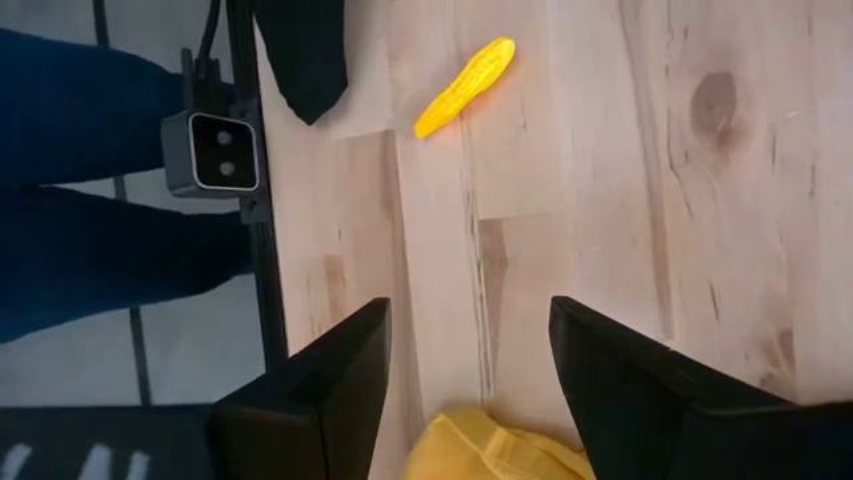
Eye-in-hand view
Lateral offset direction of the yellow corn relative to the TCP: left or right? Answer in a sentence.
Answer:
To center on the yellow corn, the arm must translate right.
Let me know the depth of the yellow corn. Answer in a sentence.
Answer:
The yellow corn is at a depth of 21.0 centimeters.
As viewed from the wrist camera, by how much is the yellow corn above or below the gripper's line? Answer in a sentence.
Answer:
To line the gripper up with the yellow corn in its own frame, it must move 6.0 centimeters up.
